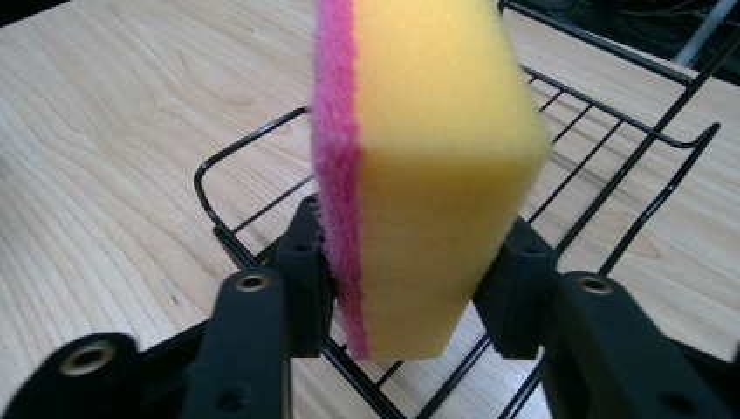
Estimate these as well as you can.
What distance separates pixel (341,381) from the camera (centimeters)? 16.2
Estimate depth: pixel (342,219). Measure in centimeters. 4.8
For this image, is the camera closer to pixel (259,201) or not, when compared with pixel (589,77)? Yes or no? Yes.
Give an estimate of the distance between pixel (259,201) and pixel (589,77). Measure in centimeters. 24.9
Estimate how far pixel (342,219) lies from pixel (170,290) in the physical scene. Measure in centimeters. 17.5
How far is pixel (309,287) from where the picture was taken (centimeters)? 7.4
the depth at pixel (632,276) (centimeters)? 18.6
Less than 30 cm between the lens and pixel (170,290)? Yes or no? Yes.
